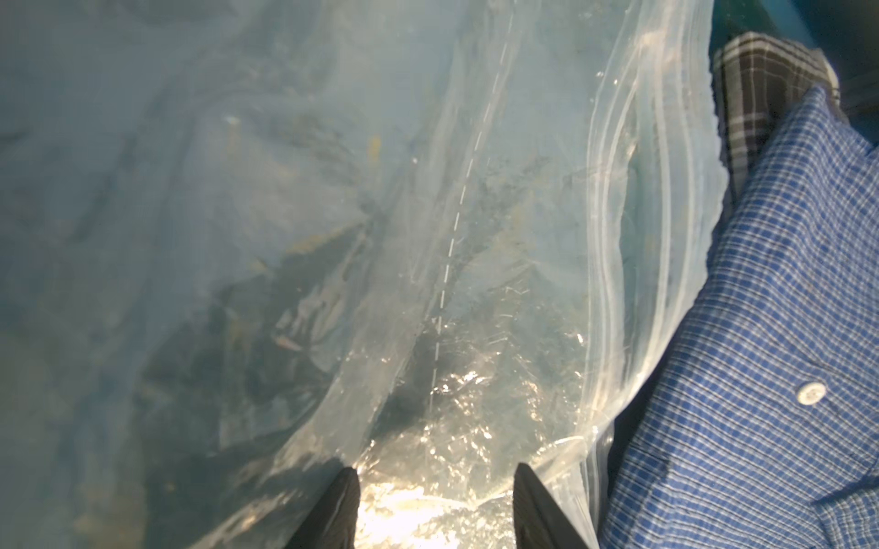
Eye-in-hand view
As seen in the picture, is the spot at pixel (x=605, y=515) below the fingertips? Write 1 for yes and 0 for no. 1
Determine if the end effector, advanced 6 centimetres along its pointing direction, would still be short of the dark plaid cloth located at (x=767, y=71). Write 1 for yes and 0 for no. 1
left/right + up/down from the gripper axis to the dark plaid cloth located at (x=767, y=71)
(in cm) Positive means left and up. (-18.3, 10.7)
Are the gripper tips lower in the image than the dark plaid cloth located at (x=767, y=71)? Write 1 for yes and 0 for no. 1
